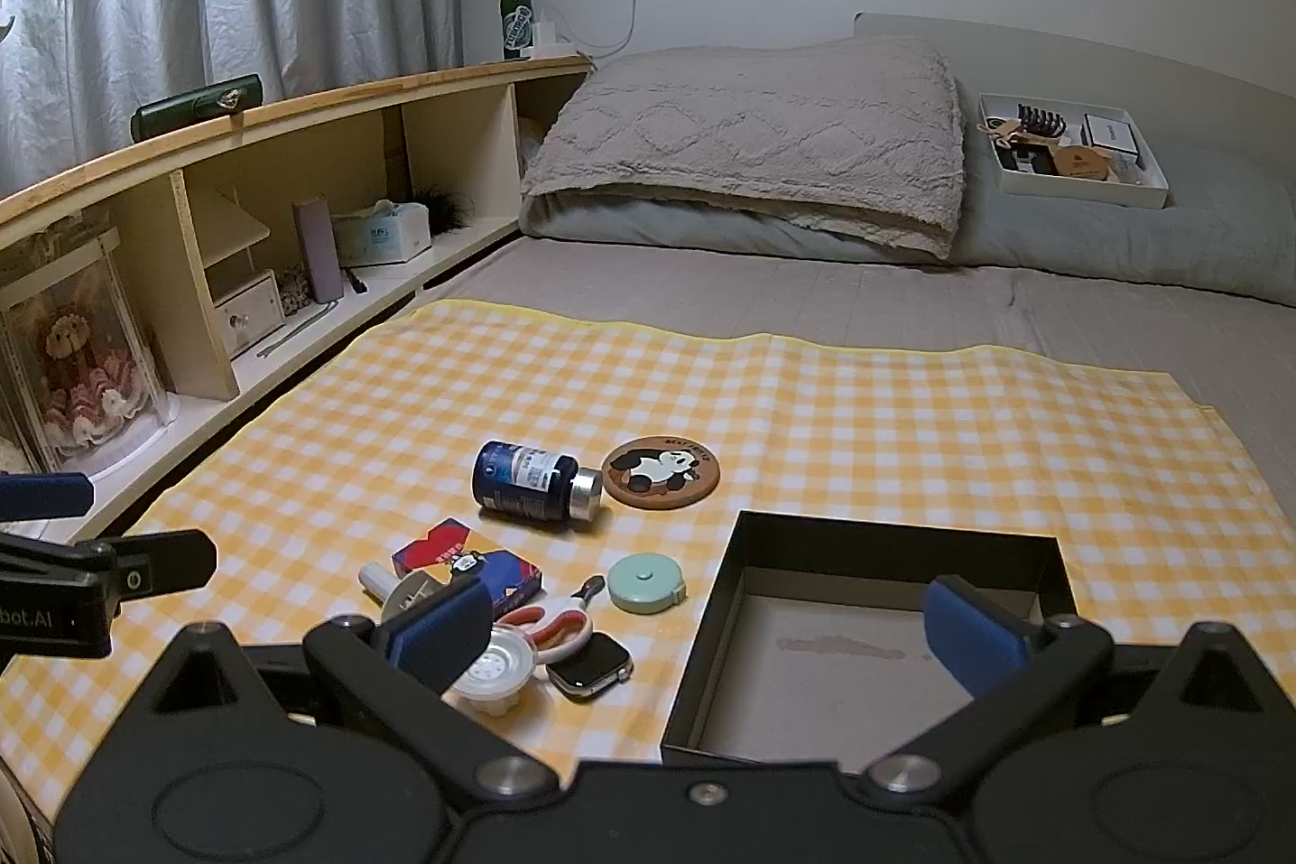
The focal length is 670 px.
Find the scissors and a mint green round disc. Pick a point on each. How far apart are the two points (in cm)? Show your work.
Scissors: at (556, 626), depth ≈ 39.1 cm
Mint green round disc: at (646, 585), depth ≈ 42.8 cm
Gap in the image plane ≈ 5.6 cm
Depth gap = 42.8 - 39.1 = 3.7 cm
Distance = √(gap in the image plane² + depth gap²) = √(5.6² + 3.7²) = 6.7 cm
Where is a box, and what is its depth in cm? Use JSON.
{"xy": [812, 658], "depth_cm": 38.0}
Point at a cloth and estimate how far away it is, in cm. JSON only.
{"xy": [837, 136], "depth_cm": 94.5}
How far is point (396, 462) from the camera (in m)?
0.543
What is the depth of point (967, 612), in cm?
10.9
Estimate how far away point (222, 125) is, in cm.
49.0
